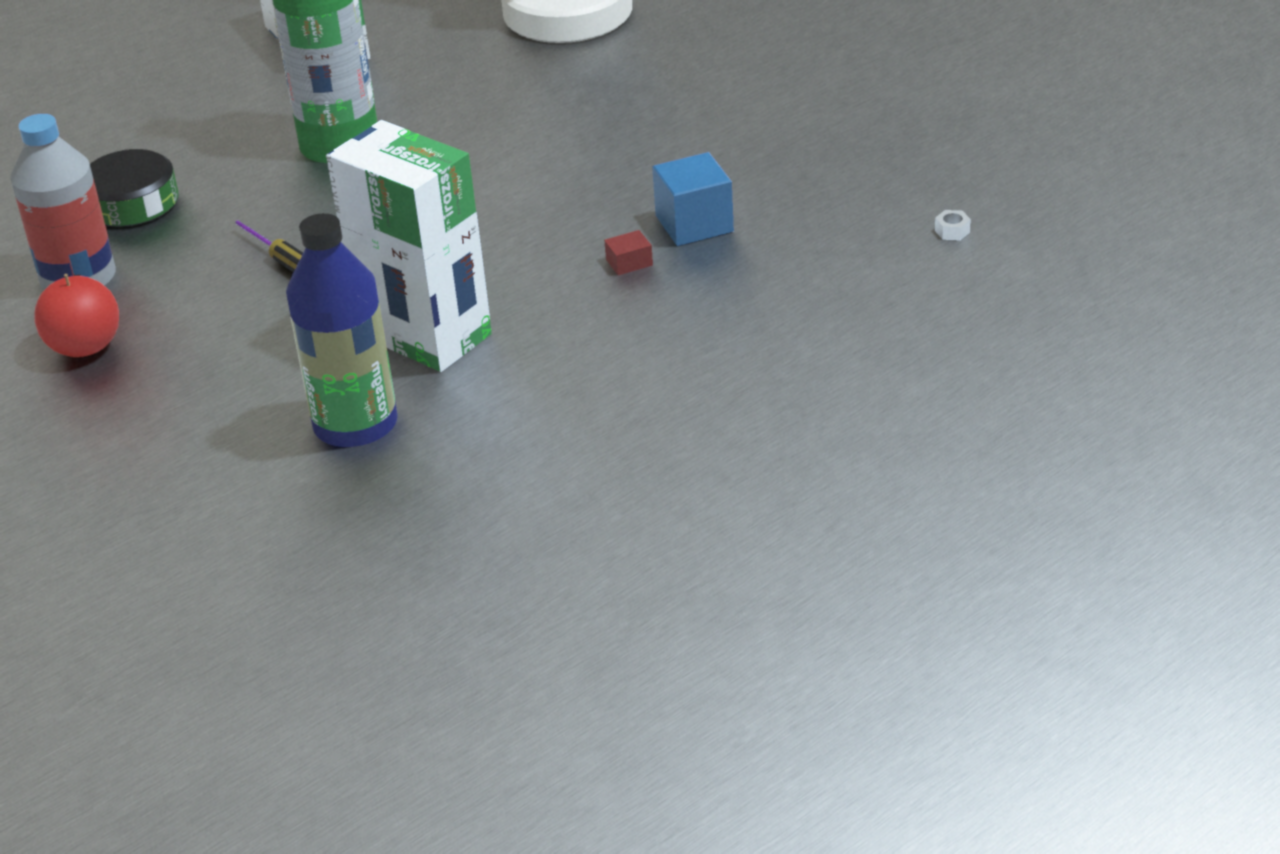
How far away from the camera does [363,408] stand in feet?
5.44

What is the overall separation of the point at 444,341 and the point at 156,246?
0.34 m

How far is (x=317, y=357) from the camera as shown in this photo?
1.63 m

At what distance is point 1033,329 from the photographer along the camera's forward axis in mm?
1743

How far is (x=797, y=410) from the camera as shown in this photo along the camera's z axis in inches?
66.12

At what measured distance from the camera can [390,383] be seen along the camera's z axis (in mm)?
1677

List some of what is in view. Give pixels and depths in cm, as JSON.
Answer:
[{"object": "can", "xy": [134, 186], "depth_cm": 193.2}, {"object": "block", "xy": [628, 252], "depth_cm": 182.9}]

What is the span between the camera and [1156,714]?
55.43 inches

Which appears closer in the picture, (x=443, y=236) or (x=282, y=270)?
(x=443, y=236)

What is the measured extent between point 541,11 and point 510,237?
1.155ft

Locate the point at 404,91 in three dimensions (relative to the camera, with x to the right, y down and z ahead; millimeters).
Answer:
(-228, -325, 2107)

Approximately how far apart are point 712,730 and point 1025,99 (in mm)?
845

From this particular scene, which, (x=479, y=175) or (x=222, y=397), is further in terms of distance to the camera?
(x=479, y=175)

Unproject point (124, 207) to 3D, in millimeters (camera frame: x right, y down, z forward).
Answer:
(-456, -194, 1927)

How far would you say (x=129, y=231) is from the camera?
6.363ft

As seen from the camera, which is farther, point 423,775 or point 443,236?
point 443,236

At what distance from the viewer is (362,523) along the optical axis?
5.267 ft

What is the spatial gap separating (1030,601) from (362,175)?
600mm
